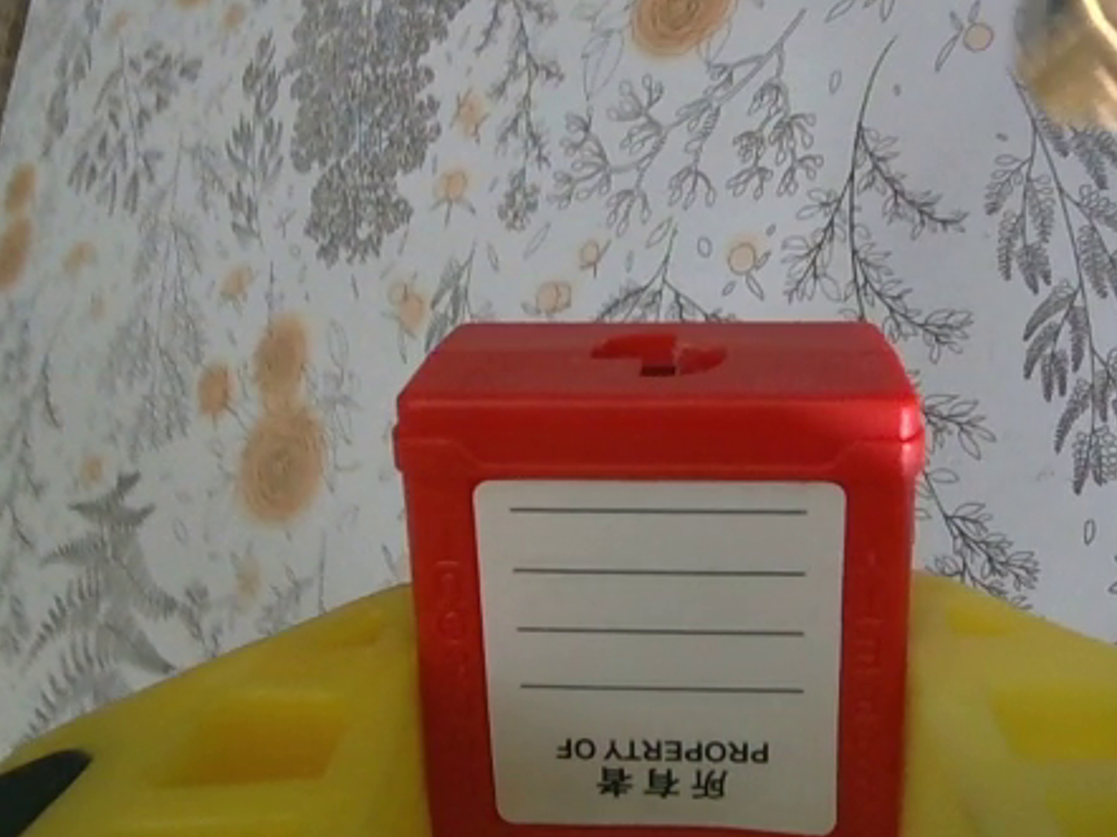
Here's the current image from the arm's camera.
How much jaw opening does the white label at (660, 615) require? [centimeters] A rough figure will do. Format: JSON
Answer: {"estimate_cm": 3}
